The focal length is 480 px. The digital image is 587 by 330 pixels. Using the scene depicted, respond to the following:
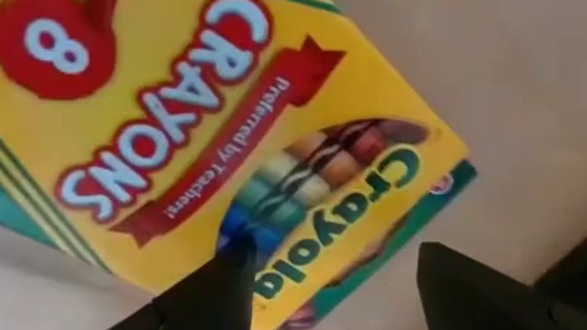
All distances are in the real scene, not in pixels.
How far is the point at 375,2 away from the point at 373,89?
19mm

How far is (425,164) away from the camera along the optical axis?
0.104 m

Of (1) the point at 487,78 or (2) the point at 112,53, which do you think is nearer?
(2) the point at 112,53

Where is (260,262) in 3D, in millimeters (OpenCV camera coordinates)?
(-7, 22, 107)

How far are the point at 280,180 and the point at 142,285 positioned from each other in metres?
0.038

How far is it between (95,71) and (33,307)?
0.220 feet

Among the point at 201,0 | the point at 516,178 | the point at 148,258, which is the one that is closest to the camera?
the point at 201,0

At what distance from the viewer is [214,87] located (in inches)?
3.37

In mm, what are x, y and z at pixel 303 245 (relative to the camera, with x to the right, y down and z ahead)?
(2, 18, 107)

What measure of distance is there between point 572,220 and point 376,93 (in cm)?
9.6

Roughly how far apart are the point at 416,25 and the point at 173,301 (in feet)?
0.240

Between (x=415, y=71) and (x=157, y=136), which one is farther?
(x=415, y=71)

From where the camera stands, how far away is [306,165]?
0.097 metres

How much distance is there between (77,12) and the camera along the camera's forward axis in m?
0.075

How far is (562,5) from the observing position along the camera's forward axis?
0.109 metres

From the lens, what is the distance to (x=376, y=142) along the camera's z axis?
9.8 cm

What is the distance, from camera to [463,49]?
108mm

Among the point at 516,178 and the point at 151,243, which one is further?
the point at 516,178

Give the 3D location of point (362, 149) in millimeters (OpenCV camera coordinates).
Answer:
(14, -3, 99)

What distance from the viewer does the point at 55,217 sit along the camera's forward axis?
0.091m

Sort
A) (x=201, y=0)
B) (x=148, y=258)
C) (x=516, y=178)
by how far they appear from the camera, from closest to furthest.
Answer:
(x=201, y=0) < (x=148, y=258) < (x=516, y=178)

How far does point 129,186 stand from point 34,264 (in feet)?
0.122

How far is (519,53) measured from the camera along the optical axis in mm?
112
